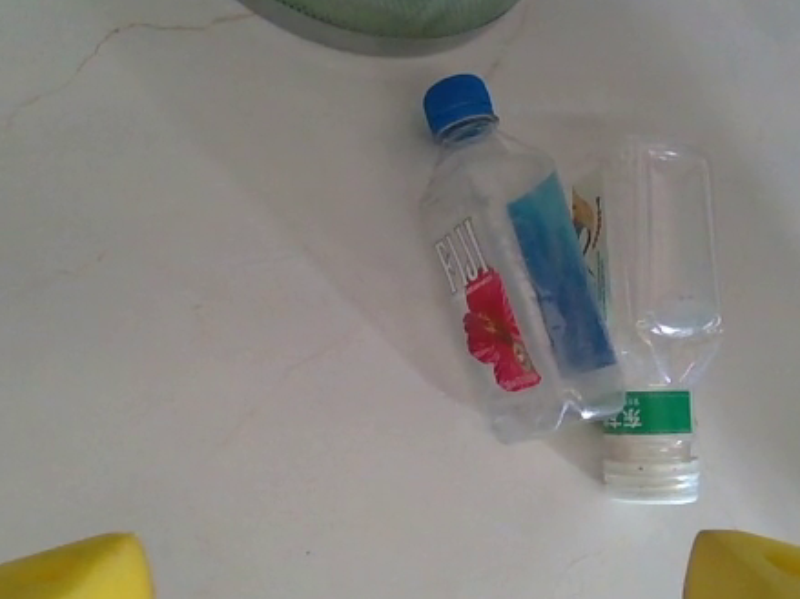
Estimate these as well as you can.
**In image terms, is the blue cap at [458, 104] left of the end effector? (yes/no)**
no

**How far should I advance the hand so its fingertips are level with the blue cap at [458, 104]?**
25.8 centimetres

